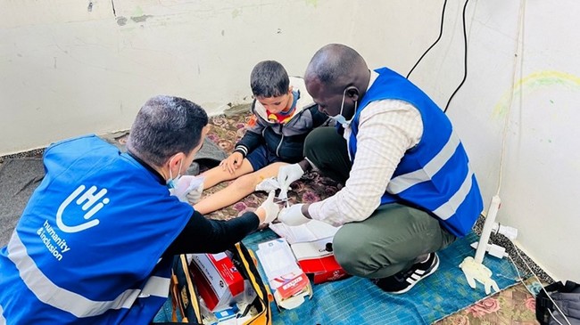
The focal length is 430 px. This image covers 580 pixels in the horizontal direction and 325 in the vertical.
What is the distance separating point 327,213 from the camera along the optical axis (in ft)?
4.71

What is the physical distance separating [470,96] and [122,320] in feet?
5.19

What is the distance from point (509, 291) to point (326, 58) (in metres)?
1.12

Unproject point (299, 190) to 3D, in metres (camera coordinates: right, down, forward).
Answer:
(0.04, 0.13, 2.00)

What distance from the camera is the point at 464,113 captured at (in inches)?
75.4

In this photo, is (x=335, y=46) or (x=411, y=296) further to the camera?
(x=411, y=296)

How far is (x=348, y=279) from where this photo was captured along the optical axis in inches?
64.2

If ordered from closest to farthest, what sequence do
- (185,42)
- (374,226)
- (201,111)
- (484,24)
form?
(201,111), (374,226), (484,24), (185,42)

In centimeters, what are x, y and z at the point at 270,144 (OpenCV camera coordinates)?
(-9, -8, 205)

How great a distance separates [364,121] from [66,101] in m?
1.59

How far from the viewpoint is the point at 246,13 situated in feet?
7.56

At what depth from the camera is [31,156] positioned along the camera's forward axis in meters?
2.18

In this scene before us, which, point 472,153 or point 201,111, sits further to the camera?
point 472,153

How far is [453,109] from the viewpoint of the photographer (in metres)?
1.98

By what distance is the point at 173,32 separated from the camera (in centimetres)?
220

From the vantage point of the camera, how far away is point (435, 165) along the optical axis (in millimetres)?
1379

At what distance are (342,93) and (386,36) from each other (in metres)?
1.12

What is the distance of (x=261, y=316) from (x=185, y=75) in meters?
1.48

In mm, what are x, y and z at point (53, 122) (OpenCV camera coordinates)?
(-1191, -202, 2178)

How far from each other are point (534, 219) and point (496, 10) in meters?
0.82

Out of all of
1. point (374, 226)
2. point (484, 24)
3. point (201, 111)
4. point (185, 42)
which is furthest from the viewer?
point (185, 42)

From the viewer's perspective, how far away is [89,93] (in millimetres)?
2180

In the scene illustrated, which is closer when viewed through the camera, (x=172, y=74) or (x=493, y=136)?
(x=493, y=136)
